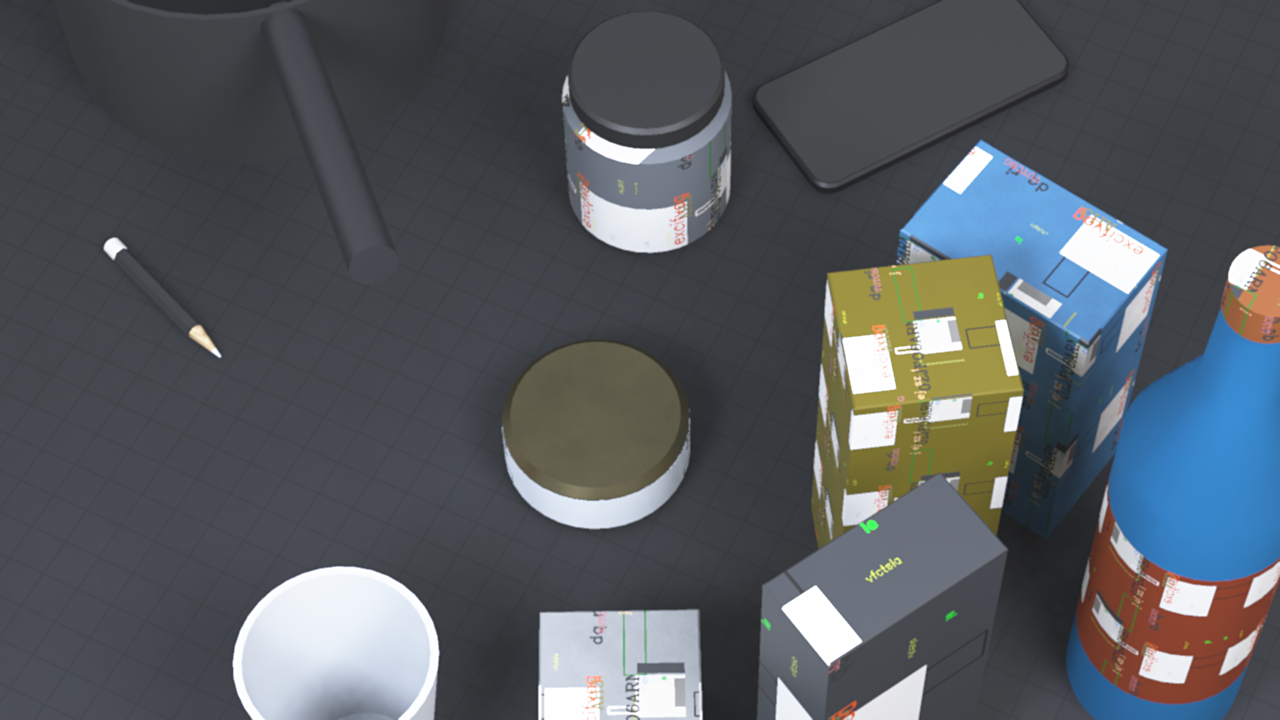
Find the distance between the bottle at pixel (1189, 524) and the camera.
~104 centimeters
Tell me the distance from the viewpoint to the can at pixel (596, 434).
~125 centimeters
From the viewpoint of this shot, is the pencil at pixel (158, 293) under 200 centimeters away?
yes
Is the phone at pixel (907, 88) nearer to the point the photo was taken from than point (1057, 311)?
no
Which is nearer to us in this shot, point (379, 225) or point (854, 75)?
point (379, 225)
